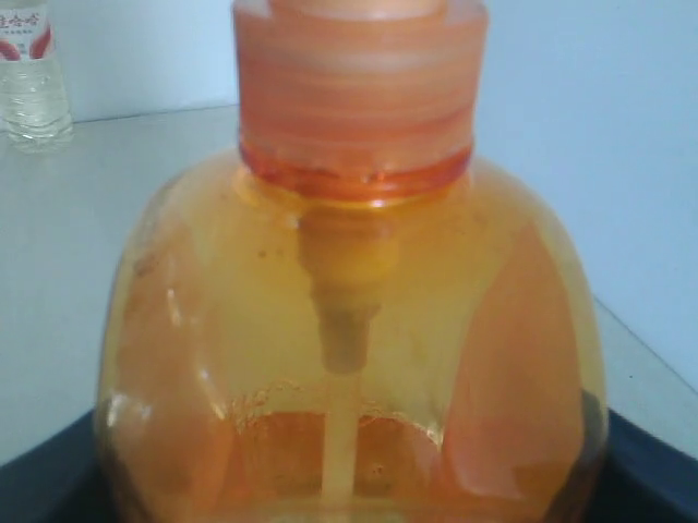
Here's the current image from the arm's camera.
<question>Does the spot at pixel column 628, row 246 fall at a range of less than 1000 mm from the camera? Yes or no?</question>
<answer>yes</answer>
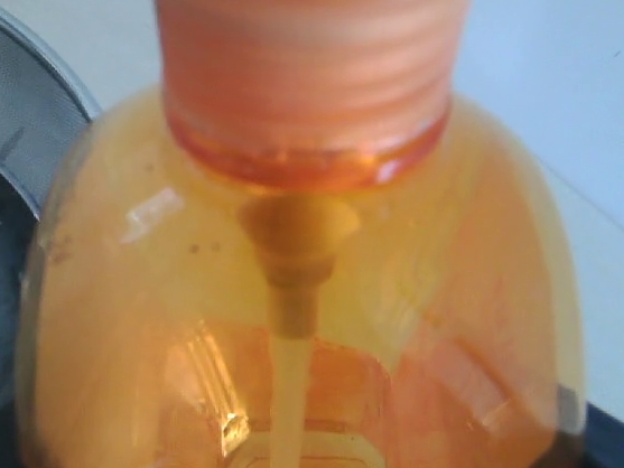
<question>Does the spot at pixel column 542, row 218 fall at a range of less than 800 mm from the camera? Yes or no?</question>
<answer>yes</answer>
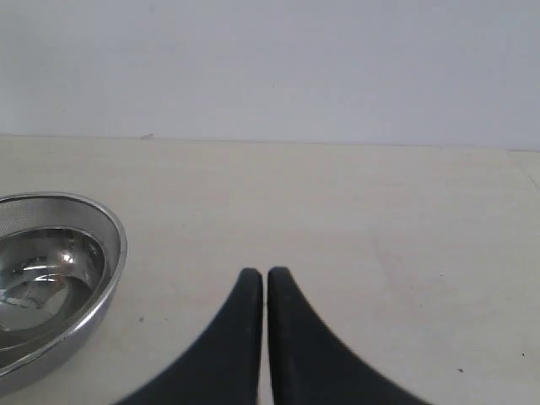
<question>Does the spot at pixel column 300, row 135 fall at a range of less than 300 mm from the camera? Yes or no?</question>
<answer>no</answer>
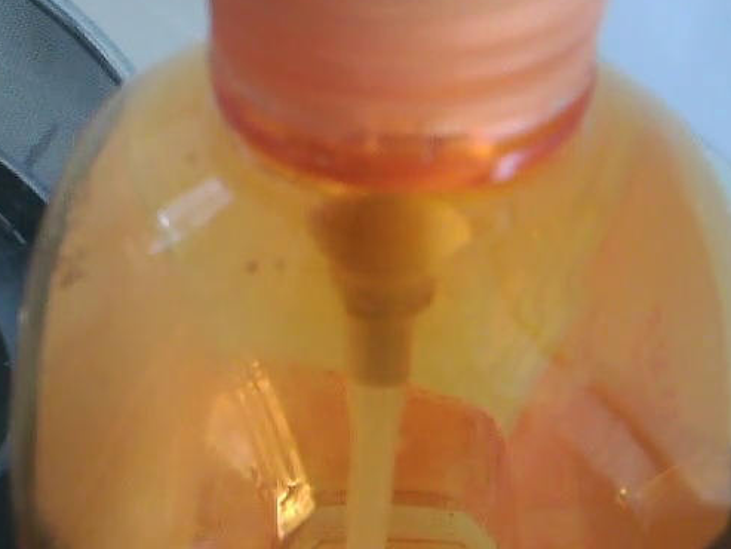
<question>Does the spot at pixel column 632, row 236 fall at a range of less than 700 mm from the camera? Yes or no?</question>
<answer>yes</answer>
